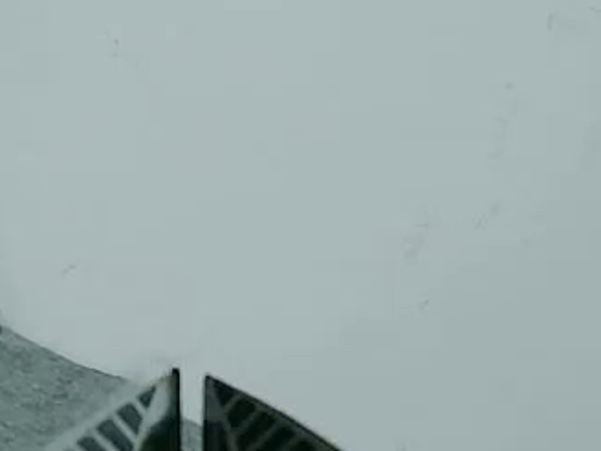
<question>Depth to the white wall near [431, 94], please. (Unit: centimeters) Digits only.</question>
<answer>39.8</answer>
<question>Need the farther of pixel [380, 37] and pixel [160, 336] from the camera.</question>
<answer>pixel [160, 336]</answer>
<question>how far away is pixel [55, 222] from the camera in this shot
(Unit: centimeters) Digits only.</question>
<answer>43.4</answer>
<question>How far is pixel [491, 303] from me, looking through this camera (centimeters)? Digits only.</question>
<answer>42.8</answer>
